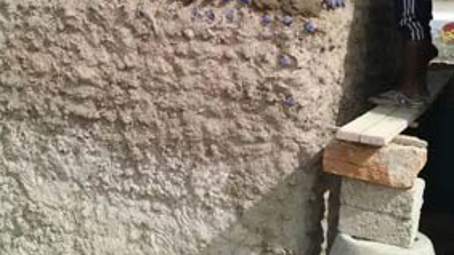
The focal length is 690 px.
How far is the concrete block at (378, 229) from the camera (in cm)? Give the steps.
Opposite edges: (338, 218), (418, 234)
Actual size ≈ 36.5 cm
Size in the image = √((418 − 338)² + (234 − 218)²) = 82 px
Distance from the camera = focal length × actual size ÷ size in the image = 690 × 36.5 ÷ 82 = 307.1 cm
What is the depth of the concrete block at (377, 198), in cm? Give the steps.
Opposite edges: (339, 198), (423, 198)
Actual size ≈ 37.3 cm
Size in the image = 423 − 339 = 84 px
Distance from the camera = focal length × actual size ÷ size in the image = 690 × 37.3 ÷ 84 = 306.4 cm
